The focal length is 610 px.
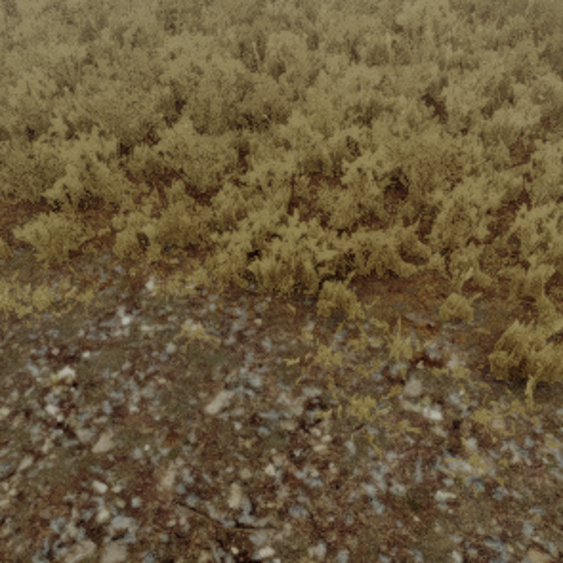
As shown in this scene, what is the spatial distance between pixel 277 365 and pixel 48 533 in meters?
2.28

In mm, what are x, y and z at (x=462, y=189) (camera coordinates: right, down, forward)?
(1462, -740, 5632)

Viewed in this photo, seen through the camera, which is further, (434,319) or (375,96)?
(375,96)

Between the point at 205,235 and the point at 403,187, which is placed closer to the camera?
the point at 205,235

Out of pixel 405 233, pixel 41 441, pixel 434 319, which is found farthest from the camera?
pixel 405 233

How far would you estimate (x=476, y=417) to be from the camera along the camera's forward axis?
486 centimetres

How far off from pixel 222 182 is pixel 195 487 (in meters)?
3.28

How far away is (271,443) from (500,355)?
1.82m

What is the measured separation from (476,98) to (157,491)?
5.34 m

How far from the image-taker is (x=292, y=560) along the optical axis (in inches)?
163

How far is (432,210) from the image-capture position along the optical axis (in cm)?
637

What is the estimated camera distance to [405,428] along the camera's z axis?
4827 millimetres

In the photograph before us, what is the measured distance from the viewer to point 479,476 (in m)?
4.58

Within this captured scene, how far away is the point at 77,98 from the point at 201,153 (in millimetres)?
2230

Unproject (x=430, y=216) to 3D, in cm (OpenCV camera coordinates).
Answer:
(136, -59, 633)

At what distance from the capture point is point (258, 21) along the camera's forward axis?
816cm

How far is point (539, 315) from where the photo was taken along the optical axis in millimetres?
5474

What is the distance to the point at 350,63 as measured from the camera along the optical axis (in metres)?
8.25

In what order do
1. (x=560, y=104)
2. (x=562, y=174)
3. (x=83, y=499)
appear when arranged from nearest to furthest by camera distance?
(x=83, y=499)
(x=562, y=174)
(x=560, y=104)

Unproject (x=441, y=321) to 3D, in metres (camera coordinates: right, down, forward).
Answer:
(1.30, 0.37, 5.51)

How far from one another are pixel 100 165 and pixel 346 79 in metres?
2.96

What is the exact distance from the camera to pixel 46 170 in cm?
649

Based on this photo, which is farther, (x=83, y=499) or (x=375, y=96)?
(x=375, y=96)
